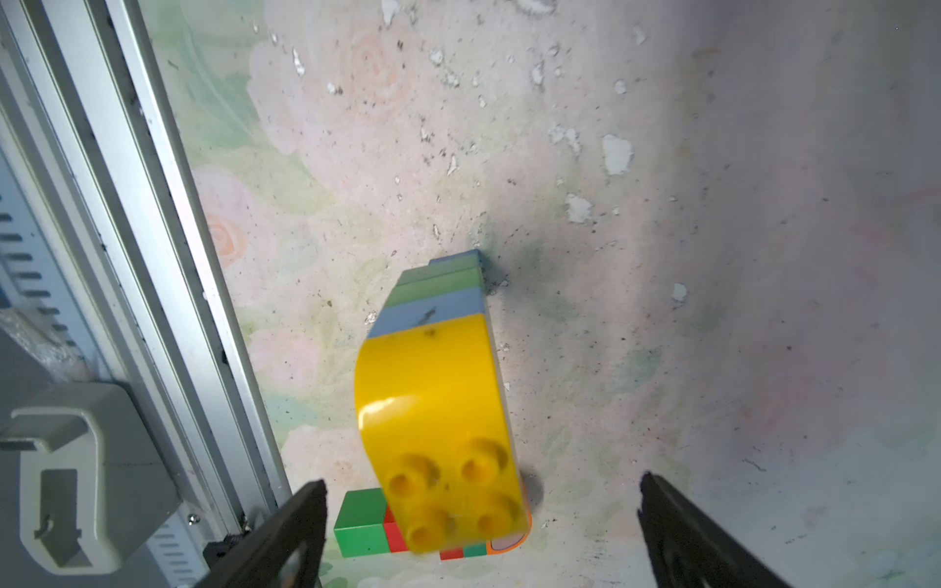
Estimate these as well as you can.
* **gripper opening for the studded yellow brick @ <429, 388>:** 33 millimetres
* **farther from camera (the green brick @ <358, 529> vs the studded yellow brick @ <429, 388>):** the green brick
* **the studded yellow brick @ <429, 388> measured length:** 54 millimetres
